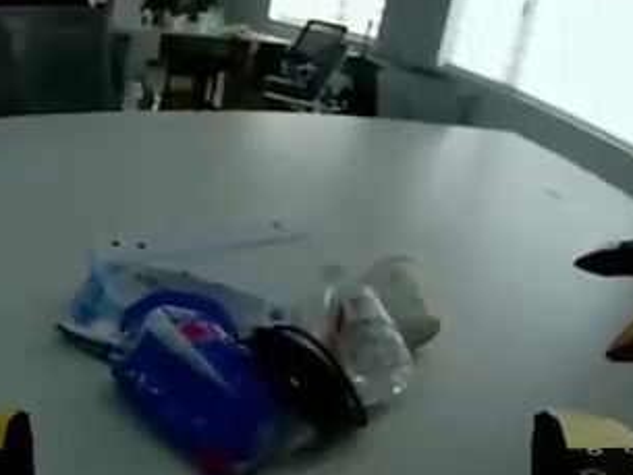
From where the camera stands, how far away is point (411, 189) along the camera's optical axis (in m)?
0.741

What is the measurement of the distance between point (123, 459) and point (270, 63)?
9.528 ft

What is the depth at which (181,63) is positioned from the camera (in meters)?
2.860

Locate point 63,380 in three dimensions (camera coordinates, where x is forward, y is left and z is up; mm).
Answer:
(310, 209, -123)

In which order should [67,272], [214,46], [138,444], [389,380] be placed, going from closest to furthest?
1. [138,444]
2. [389,380]
3. [67,272]
4. [214,46]

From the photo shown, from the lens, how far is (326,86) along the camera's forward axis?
7.515 feet

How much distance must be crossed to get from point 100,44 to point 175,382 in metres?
1.003

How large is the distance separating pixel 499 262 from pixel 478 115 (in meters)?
2.045

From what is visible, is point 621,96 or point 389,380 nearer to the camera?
point 389,380

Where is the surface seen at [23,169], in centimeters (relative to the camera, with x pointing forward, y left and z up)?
(58.4, 46.6, 10.1)

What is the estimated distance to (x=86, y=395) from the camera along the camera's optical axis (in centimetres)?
30.6

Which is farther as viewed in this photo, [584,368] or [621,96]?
[621,96]

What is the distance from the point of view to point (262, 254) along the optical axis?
516 millimetres

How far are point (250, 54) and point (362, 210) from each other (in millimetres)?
2494

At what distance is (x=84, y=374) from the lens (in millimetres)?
322

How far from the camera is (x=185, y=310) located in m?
0.358

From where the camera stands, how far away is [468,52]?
2.395 meters

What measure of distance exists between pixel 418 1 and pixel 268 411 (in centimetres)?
288.7

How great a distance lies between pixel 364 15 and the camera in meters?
3.052

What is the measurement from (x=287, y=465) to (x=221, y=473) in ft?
0.161

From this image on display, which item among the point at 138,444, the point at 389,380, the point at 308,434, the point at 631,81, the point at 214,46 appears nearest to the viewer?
the point at 138,444

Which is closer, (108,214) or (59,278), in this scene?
(59,278)

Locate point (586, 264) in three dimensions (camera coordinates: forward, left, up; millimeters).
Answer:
(311, -219, -25)
